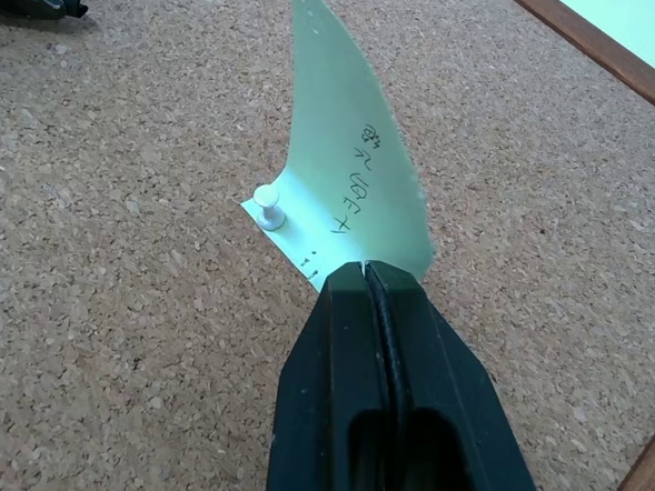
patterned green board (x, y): Not in this picture.
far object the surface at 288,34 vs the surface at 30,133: The surface at 288,34.
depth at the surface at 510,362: 11.7 centimetres.
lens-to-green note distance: 10.0 centimetres.
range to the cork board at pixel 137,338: 10.3 centimetres.
